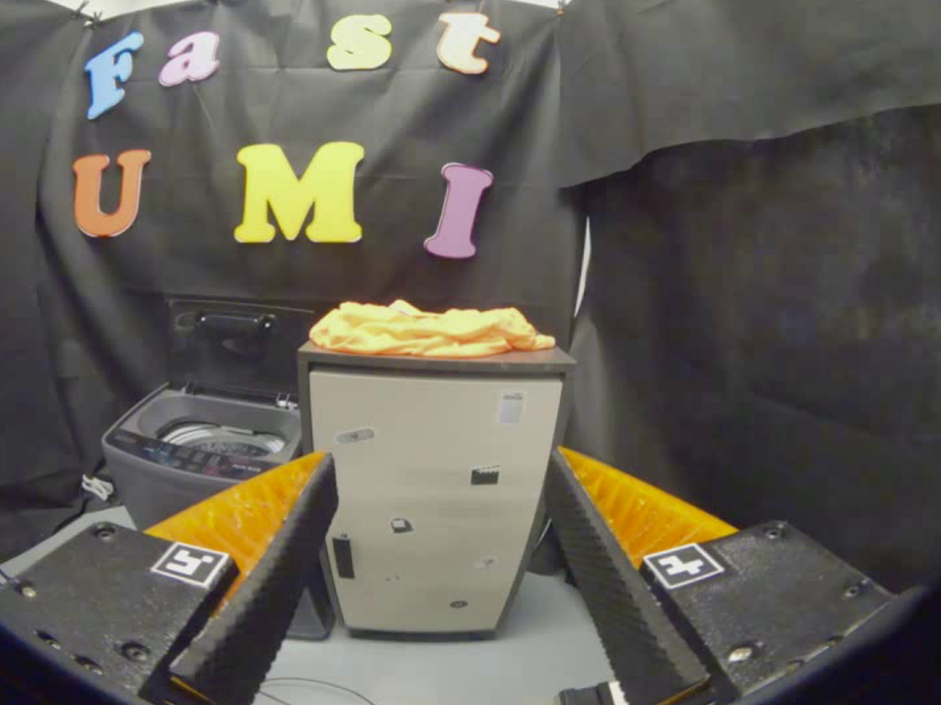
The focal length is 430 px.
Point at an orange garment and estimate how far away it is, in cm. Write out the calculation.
Location: (369, 330)
Edges: (315, 324), (541, 333)
Span in pixels = √((541 − 315)² + (333 − 324)²) = 226 px
Real span ≈ 33.9 cm
Depth = focal length × real span ÷ span in pixels = 430 × 33.9 ÷ 226 = 64.5 cm
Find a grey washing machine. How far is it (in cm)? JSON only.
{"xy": [211, 428], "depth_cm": 79.2}
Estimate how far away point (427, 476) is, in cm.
59.1
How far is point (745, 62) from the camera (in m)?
0.438
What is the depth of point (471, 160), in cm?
113.1
